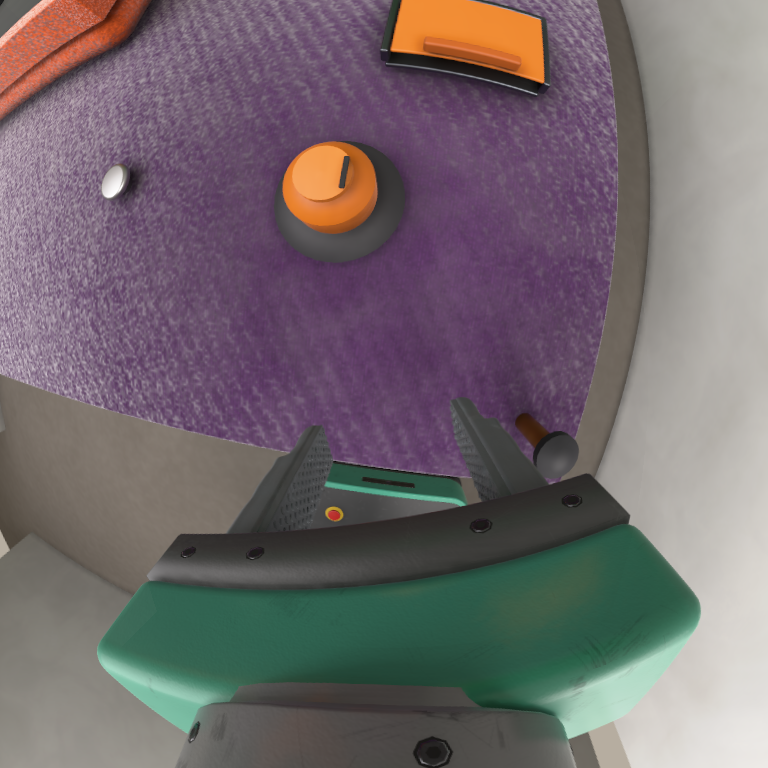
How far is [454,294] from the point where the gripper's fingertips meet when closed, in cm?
9.6

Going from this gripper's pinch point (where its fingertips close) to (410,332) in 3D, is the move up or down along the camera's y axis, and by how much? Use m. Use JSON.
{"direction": "up", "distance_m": 0.060}

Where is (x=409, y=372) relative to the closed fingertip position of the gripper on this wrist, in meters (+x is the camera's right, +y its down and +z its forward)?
(0.014, -0.034, 0.036)

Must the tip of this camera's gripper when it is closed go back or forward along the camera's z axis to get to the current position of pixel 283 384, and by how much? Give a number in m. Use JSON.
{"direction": "forward", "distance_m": 0.041}

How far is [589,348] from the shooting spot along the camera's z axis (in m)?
0.21

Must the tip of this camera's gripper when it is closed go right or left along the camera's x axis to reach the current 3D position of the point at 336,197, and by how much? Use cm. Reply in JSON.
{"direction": "left", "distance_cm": 2.7}

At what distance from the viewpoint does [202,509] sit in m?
1.16

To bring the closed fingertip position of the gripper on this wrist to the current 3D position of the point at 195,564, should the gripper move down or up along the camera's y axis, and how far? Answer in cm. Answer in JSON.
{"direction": "down", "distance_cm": 1.6}

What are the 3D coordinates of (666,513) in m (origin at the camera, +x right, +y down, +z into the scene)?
(0.806, 0.369, 0.669)

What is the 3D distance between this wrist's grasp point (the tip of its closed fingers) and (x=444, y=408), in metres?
0.06

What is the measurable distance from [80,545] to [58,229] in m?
2.29

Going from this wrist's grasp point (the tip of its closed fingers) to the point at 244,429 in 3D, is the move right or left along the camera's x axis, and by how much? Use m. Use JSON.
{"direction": "left", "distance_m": 0.107}

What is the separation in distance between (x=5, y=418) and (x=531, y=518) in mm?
2666

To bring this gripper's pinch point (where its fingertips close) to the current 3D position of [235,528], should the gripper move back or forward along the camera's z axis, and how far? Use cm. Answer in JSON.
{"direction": "back", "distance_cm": 8.9}

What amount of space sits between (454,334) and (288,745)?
0.699 ft

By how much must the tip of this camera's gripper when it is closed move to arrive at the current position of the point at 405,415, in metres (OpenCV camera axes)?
(0.012, -0.005, 0.044)

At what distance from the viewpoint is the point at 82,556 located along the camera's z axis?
4.460ft

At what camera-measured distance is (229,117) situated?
6.88 inches

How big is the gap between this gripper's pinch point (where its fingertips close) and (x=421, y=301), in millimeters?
85

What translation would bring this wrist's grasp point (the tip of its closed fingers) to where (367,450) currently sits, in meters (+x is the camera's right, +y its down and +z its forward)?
(-0.015, 0.020, 0.051)
